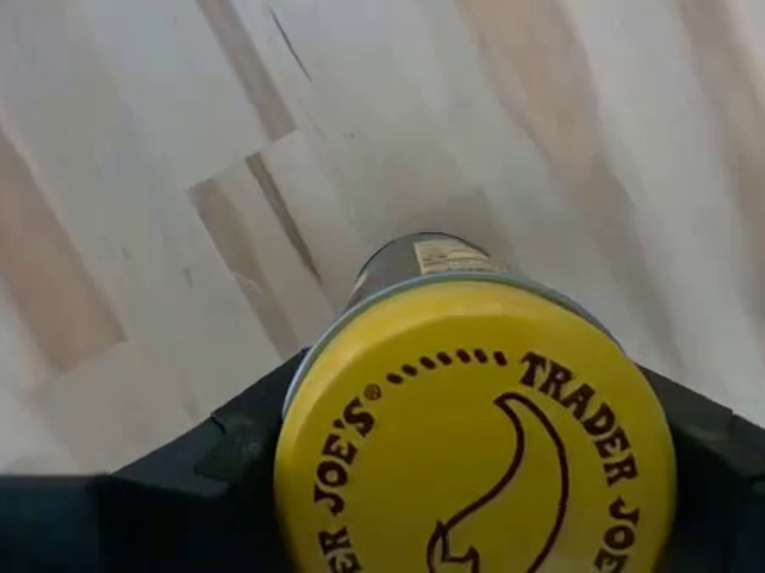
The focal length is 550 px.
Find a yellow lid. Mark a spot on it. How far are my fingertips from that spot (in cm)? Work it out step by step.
Where the fingertips would meet: pixel (448, 368), depth ≈ 11.0 cm
Yellow lid: pixel (474, 448), depth ≈ 6.8 cm
Forward = object depth - fingertip depth = 6.8 - 11.0 = -4.2 cm
Right of the fingertips ≈ -0.1 cm
Down from the fingertips ≈ 0.3 cm
Total distance = √(forward² + right² + down²) = √((-4.2)² + (-0.1)² + 0.3²) = 4.2 cm
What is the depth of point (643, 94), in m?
0.170
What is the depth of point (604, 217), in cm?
17.7
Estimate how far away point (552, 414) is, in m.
0.067
